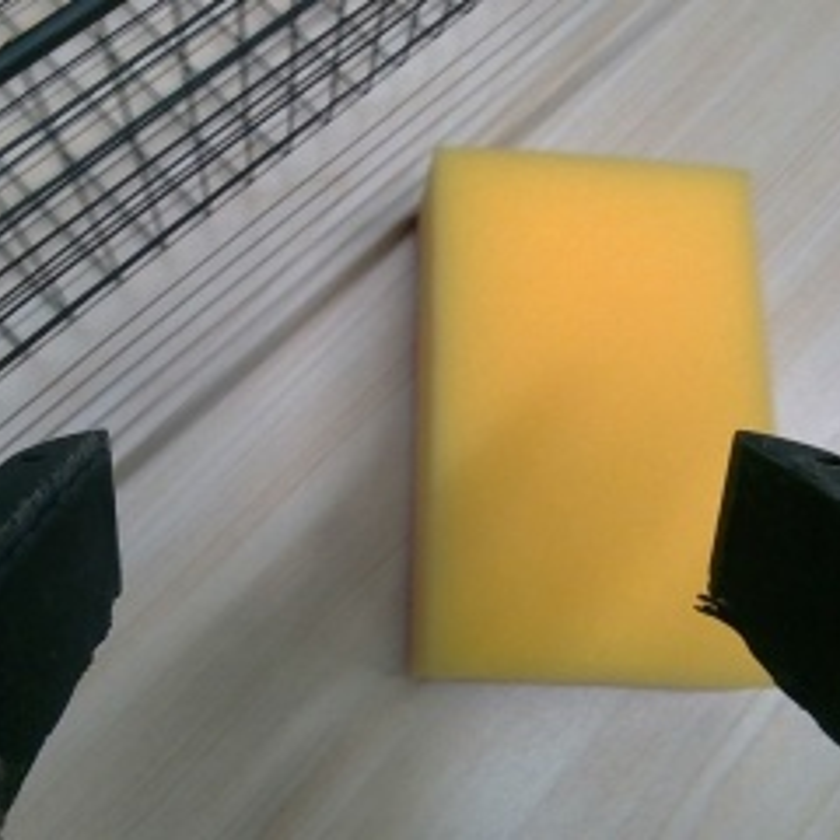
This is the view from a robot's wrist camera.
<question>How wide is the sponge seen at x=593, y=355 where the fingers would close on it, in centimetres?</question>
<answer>7.1 cm</answer>
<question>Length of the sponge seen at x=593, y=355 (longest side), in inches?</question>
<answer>4.2 in</answer>
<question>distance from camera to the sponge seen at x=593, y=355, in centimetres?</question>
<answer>15.3 cm</answer>
